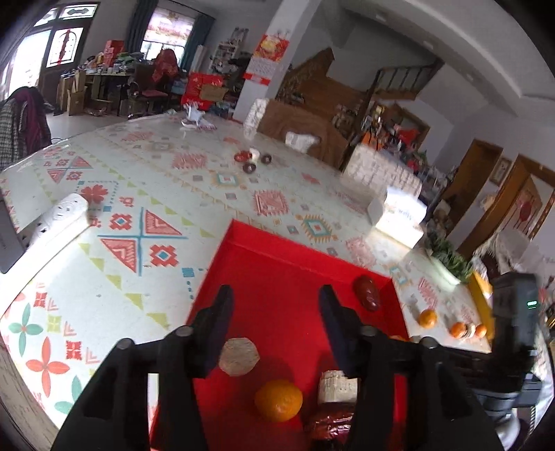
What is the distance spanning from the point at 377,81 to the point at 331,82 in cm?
99.9

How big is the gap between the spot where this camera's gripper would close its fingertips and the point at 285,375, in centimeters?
9.4

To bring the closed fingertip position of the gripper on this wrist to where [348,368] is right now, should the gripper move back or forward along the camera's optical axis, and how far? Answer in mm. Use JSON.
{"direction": "back", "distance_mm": 61}

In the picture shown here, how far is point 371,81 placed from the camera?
11.812 ft

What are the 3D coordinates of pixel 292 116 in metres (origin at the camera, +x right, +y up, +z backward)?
(0.069, 0.525, -0.851)

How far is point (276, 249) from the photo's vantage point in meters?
0.257

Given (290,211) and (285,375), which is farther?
(290,211)

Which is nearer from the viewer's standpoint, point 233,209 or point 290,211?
point 233,209

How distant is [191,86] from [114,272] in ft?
9.187

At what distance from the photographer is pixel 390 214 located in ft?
1.432

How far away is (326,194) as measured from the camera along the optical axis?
50.2 centimetres

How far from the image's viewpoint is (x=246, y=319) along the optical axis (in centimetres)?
18.9

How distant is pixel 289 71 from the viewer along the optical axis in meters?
2.635

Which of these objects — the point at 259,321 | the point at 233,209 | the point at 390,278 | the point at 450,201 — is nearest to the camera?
the point at 259,321

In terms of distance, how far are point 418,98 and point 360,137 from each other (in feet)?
9.354

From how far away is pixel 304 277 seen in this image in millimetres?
260

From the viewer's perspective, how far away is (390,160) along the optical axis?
2.843ft

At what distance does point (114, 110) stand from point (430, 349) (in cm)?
390.2

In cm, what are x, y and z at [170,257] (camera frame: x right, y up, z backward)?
(-11.5, -2.6, -20.9)

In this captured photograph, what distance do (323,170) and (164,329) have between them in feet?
2.058

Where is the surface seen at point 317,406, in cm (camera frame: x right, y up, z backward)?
(3.3, -14.0, -12.9)

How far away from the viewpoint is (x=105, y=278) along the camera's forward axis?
0.156 m

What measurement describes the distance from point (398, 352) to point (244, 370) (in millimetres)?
117

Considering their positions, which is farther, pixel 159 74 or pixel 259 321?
pixel 159 74

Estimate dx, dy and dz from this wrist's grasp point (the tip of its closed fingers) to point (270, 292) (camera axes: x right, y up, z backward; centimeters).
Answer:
(-0.6, -2.9, -9.3)

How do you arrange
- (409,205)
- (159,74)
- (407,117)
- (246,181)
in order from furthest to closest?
(407,117) > (159,74) > (409,205) > (246,181)

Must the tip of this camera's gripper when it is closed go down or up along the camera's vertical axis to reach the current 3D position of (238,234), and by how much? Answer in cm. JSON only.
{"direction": "up", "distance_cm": 3.4}
